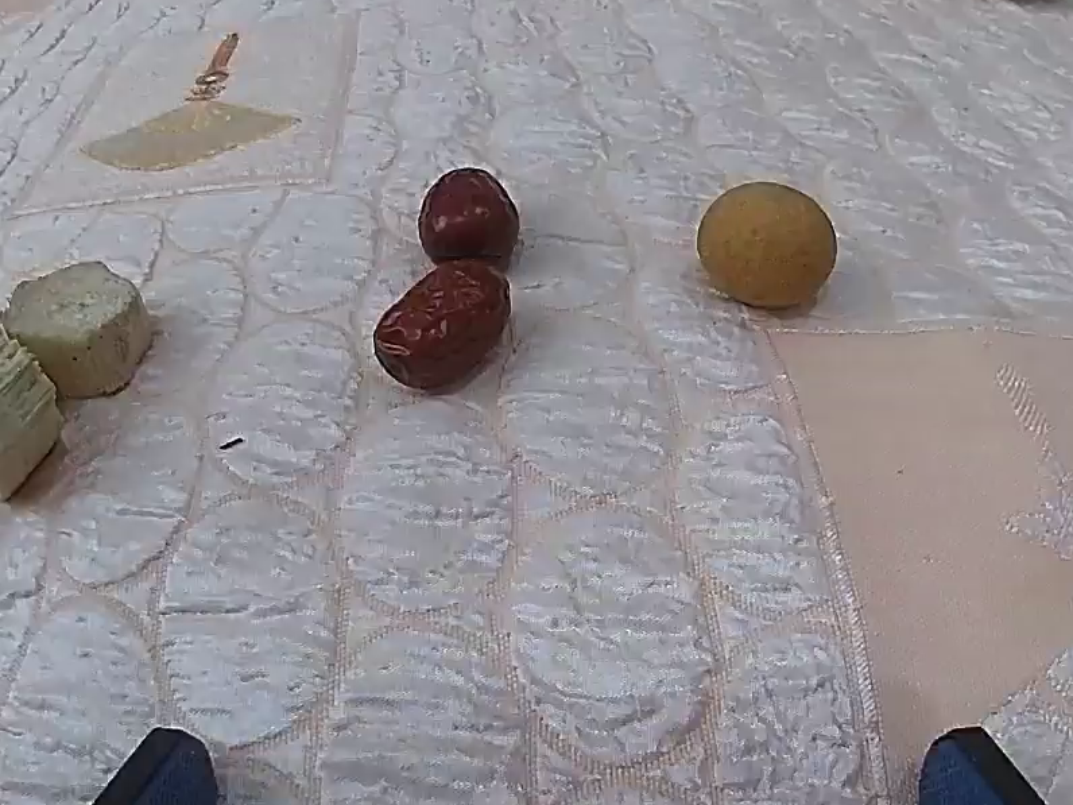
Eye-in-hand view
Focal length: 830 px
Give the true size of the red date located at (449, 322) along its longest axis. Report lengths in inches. It comes to about 1.1 inches.
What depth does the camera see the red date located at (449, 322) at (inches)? The depth is 5.8 inches.
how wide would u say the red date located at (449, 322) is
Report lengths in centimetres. 2.0 centimetres, roughly.
